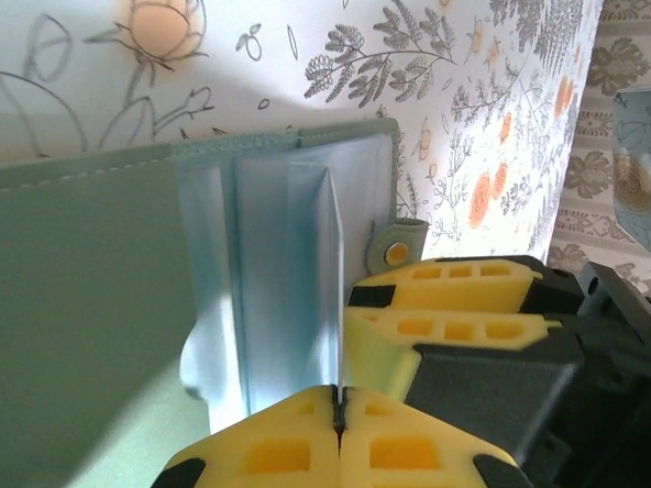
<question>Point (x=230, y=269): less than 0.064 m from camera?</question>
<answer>no</answer>
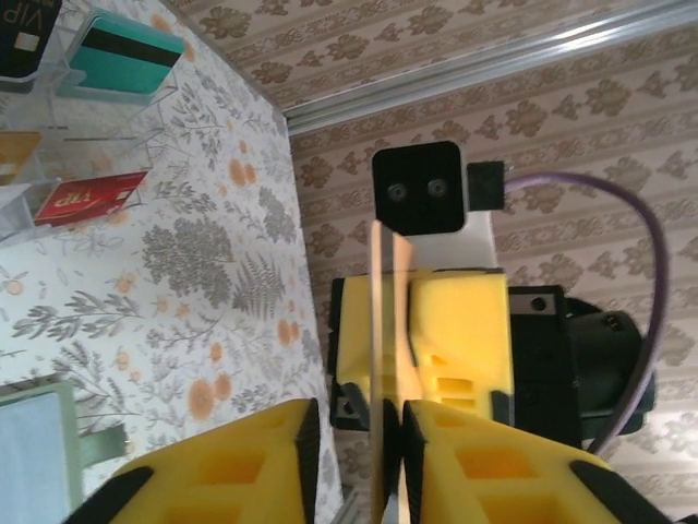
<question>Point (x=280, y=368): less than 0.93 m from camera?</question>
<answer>yes</answer>
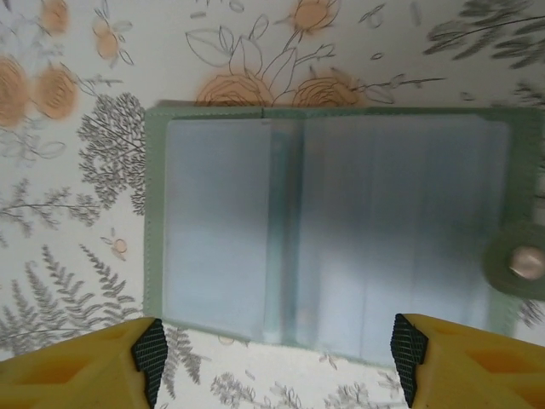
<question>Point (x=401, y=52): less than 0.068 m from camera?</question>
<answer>no</answer>
